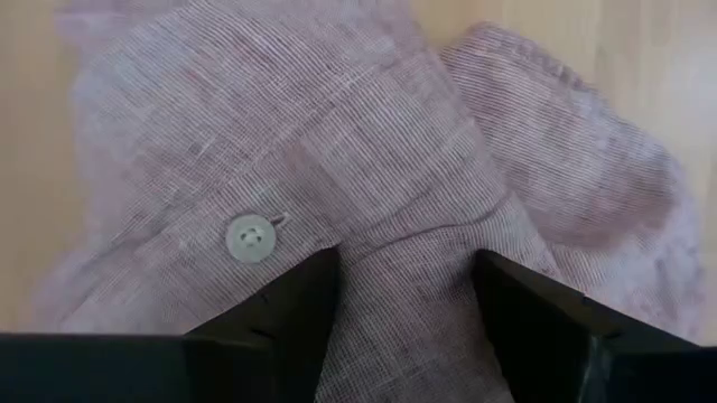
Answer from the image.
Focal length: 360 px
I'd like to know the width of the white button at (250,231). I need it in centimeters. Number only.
1.5
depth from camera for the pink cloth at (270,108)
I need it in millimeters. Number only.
106
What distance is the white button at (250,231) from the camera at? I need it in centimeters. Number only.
10.7
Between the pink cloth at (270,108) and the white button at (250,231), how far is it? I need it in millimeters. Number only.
37
